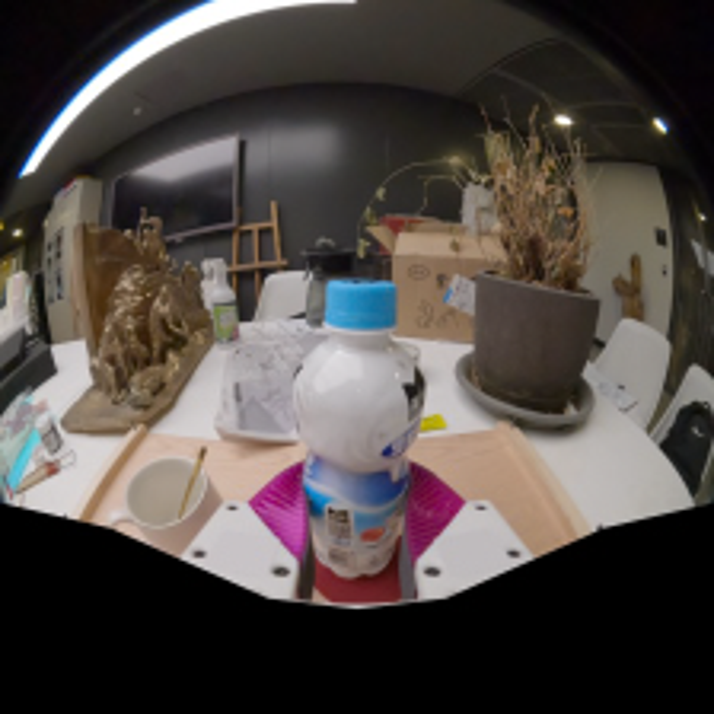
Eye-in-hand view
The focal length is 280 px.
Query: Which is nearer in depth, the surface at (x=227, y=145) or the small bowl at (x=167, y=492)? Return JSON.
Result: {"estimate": "small bowl at (x=167, y=492)"}
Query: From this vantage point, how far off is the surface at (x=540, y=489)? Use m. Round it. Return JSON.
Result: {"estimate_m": 0.23}
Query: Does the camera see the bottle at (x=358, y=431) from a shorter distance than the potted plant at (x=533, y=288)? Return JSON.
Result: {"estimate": true}
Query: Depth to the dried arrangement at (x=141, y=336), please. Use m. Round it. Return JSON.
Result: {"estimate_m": 0.44}
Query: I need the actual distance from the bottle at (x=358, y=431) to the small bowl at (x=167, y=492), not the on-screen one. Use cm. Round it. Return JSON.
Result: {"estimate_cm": 23}
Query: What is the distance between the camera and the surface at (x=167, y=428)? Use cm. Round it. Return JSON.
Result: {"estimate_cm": 35}
